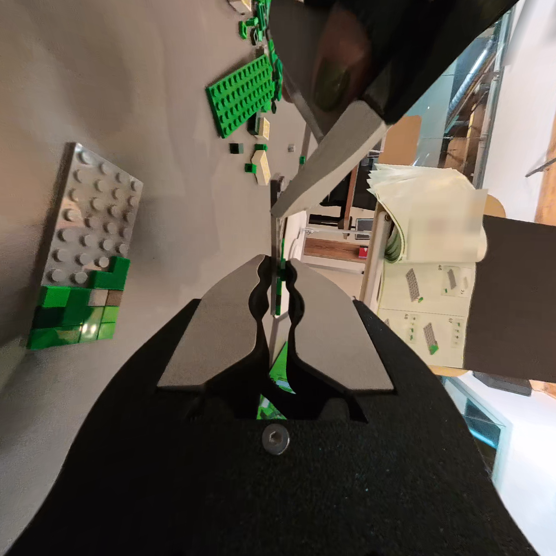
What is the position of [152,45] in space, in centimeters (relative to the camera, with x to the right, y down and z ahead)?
(-6.3, -11.7, 11.7)

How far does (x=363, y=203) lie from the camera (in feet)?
8.34

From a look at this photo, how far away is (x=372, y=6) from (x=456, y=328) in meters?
0.50

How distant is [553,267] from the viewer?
0.42 metres

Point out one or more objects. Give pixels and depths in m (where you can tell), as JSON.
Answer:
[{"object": "green tile", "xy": [283, 270]}, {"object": "open booklet", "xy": [427, 270], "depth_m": 0.414}, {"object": "large green plate", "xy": [240, 96], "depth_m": 0.189}]

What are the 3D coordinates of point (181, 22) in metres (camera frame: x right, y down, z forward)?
(-0.054, -0.144, 0.131)

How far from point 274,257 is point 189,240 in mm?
75

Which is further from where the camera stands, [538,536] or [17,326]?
[538,536]

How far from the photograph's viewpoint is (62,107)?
0.285 ft

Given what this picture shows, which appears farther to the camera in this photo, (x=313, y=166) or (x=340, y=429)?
(x=313, y=166)

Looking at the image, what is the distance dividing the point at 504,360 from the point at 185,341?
1.936 ft

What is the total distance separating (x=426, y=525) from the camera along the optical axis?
0.04m

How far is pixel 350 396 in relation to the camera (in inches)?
2.44

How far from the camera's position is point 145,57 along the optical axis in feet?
0.38

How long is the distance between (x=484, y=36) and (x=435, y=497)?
19.397ft

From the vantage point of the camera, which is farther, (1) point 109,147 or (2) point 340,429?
(1) point 109,147

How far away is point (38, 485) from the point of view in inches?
3.92

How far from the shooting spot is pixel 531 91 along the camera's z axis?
310.6 cm
